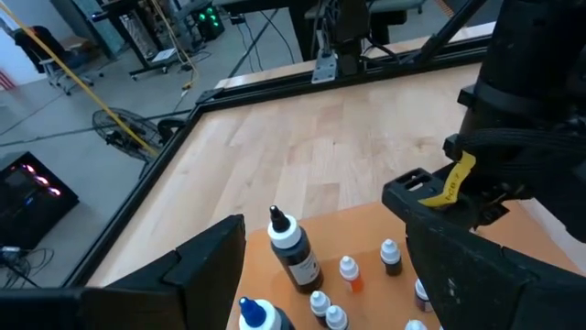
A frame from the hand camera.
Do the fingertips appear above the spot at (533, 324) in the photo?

Yes.

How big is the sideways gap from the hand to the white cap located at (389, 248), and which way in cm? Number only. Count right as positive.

8.1

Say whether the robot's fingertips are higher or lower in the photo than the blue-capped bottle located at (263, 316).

Higher.

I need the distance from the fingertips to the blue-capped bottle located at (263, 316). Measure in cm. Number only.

12.2

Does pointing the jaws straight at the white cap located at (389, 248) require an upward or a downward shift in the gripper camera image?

down

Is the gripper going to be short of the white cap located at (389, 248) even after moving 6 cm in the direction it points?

Yes.

